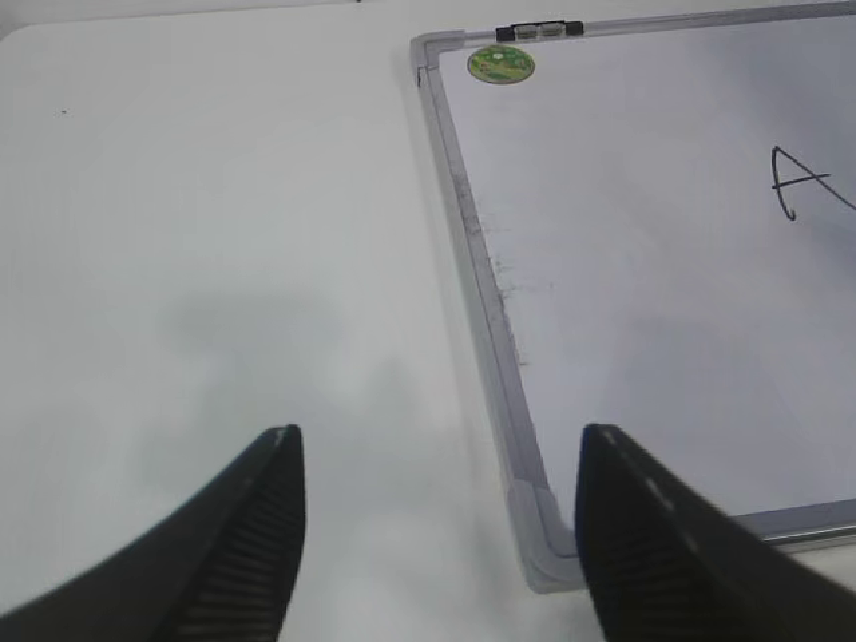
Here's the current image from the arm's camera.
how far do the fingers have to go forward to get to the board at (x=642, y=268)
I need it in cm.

about 28.2 centimetres

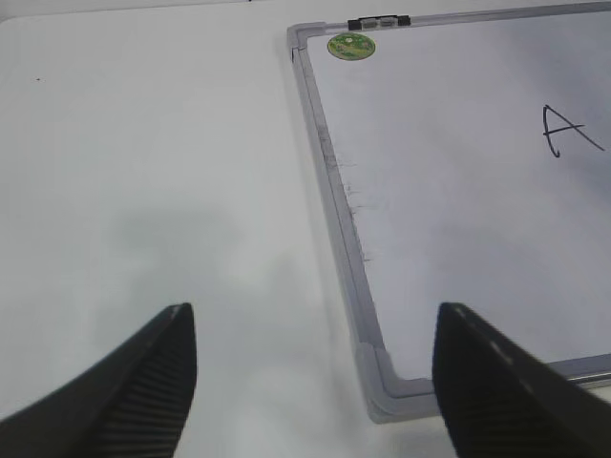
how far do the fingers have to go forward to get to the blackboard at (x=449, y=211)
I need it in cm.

about 26.4 centimetres

